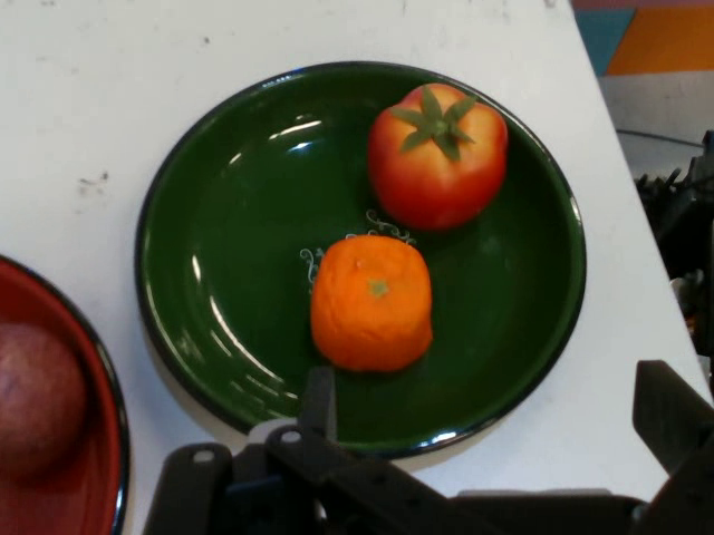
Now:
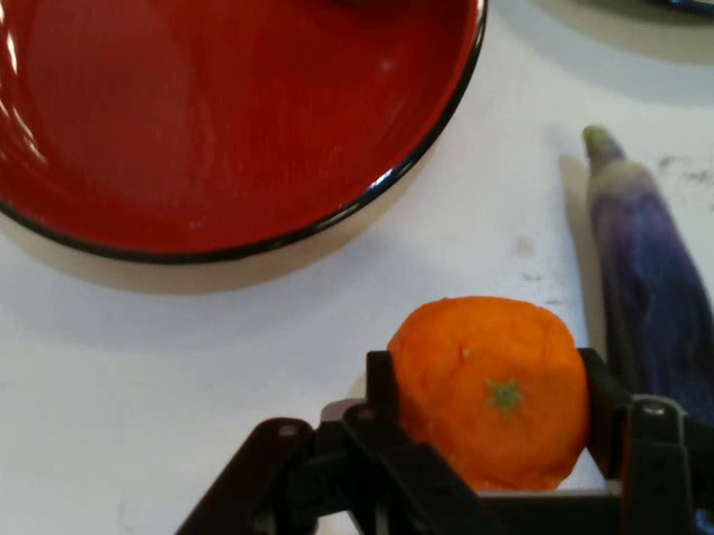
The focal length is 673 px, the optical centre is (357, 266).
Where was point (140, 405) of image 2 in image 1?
out of view
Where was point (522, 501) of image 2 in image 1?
on the gripper
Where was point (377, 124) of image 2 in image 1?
out of view
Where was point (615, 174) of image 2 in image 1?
out of view
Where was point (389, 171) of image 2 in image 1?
out of view
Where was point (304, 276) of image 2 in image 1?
out of view
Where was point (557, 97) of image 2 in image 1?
out of view
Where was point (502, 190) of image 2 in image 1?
out of view
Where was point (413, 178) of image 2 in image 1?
out of view
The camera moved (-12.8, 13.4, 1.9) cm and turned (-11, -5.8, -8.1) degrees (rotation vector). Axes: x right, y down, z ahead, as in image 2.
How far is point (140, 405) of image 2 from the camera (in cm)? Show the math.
In image 1: out of view, so can't triangulate
Depth: about 27.5 cm
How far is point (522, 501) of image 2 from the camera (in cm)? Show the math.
In image 1: it moves with the camera, so can't triangulate
Depth: about 10.9 cm
